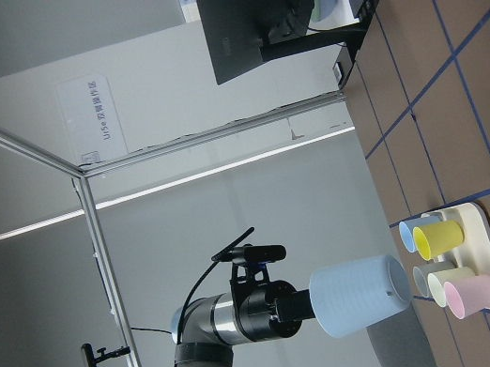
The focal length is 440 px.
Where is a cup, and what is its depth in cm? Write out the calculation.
Location: (470, 295)
Edge pixels: (469, 278), (477, 311)
Span in the image = √((477 − 469)² + (311 − 278)²) = 34 px
Actual span ≈ 6.5 cm
Depth = focal length × actual span ÷ span in the image = 440 × 6.5 ÷ 34 = 84.1 cm
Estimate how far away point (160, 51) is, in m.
2.664
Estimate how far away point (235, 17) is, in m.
1.115
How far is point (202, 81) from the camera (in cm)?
265.2
